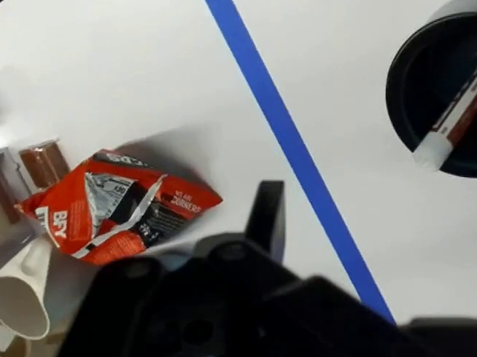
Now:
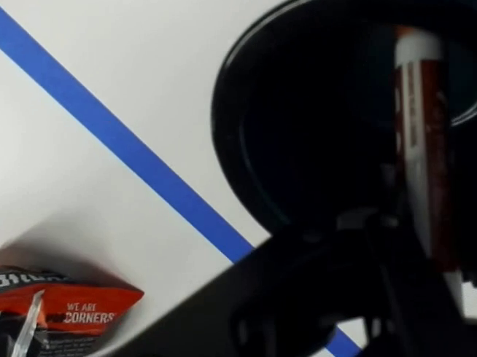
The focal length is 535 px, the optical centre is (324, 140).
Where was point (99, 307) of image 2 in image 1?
[193, 200]
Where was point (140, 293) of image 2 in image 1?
[220, 199]
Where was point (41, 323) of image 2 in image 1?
[157, 198]
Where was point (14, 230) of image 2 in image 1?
[144, 132]
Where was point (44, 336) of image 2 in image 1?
[157, 207]
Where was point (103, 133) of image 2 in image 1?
[251, 76]
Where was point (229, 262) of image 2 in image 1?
[300, 187]
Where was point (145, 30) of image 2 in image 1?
[313, 17]
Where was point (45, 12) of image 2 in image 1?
out of view
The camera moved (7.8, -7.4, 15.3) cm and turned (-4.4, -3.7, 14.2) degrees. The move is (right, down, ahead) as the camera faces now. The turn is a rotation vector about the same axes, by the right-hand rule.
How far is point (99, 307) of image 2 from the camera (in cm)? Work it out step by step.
Same point in image 1: (193, 200)
Lens distortion: small
Corrected for the turn = (193, 200) rotated by (4.4, 3.7, -14.2) degrees = (243, 184)
Parallax in x = 243 − 99 = 144 px
Pixels from centre = 243 − 324 = -81 px
Depth = (focal length × move right − pixels from centre × move ahead) ÷ parallax = (535 × 7.8 − (-81) × 15.3) ÷ 144 = (4173 − (-1239.3)) ÷ 144 = 5412.3 ÷ 144 = 37.6 cm
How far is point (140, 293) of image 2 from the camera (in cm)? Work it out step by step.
Same point in image 1: (220, 199)
Lens distortion: small
Corrected for the turn = (220, 199) rotated by (4.4, 3.7, -14.2) degrees = (268, 177)
Parallax in x = 268 − 140 = 128 px
Pixels from centre = 268 − 324 = -56 px
Depth = (focal length × move right − pixels from centre × move ahead) ÷ parallax = (535 × 7.8 − (-56) × 15.3) ÷ 128 = (4173 − (-856.8)) ÷ 128 = 5029.8 ÷ 128 = 39.3 cm
